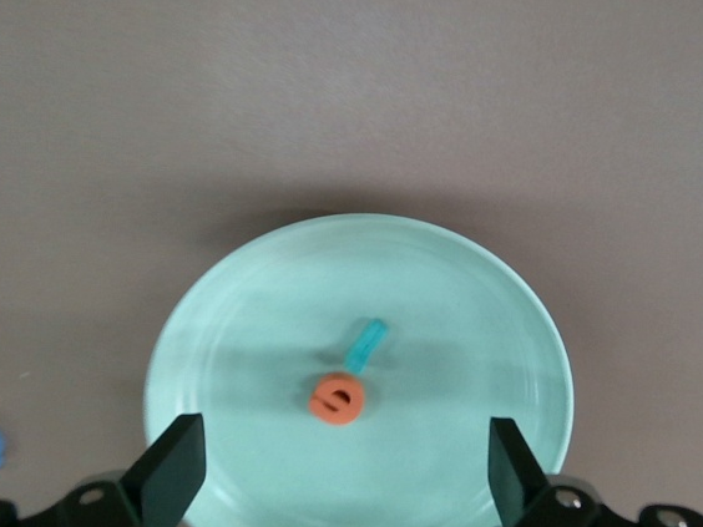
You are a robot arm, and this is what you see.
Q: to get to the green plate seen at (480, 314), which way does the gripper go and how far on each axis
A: Should be 2.3 inches right, 0.9 inches up and 2.9 inches forward.
